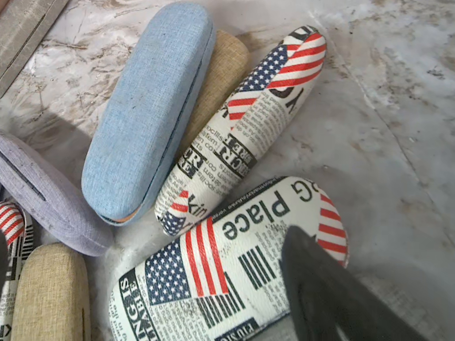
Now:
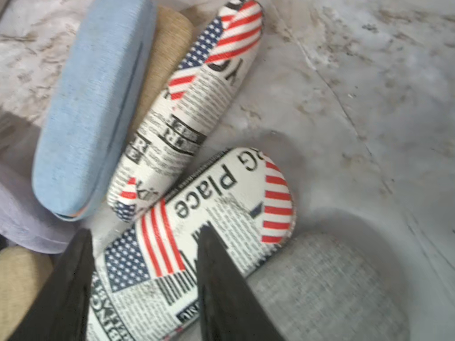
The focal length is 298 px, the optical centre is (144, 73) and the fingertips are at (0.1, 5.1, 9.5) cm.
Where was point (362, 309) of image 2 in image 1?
out of view
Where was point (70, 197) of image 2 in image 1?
[121, 201]
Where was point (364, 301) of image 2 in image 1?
out of view
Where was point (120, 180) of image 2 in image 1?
[172, 191]
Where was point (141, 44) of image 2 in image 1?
[200, 63]
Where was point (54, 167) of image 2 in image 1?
[107, 170]
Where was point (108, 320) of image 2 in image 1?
[144, 333]
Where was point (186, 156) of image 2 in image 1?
[236, 177]
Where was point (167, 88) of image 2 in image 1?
[225, 107]
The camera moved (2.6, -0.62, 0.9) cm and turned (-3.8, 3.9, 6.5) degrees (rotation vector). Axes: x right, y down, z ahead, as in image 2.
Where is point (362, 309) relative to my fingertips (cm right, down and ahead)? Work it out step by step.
In image 1: out of view, so can't triangulate
Depth by eye ≈ 14.4 cm
Right of the camera ≈ 10.6 cm
Down from the camera ≈ 10.7 cm
From the fingertips = (right, down, depth) − fingertips = (10.6, 10.7, 14.4) − (0.1, 5.1, 9.5) = (10.5, 5.6, 4.9) cm
Between the fingers? no
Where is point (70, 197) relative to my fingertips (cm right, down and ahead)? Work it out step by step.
In image 1: (121, 201)
Lens distortion: small
Without the rotation = (121, 201) rotated by (3.8, -3.9, -6.5) degrees = (115, 182)
Parallax in x = 115 − 70 = 45 px
Pixels from centre = 115 − 144 = -29 px
Depth = (focal length × move right − pixels from centre × move ahead) ÷ parallax = (298 × 2.6 − (-29) × 0.9) ÷ 45 = (774.8 − (-26.1)) ÷ 45 = 800.9 ÷ 45 = 17.8 cm
Right of the camera ≈ -4.4 cm
Down from the camera ≈ 6.9 cm
From the fingertips = (right, down, depth) − fingertips = (-4.4, 6.9, 17.8) − (0.1, 5.1, 9.5) = (-4.5, 1.8, 8.3) cm
Between the fingers? no
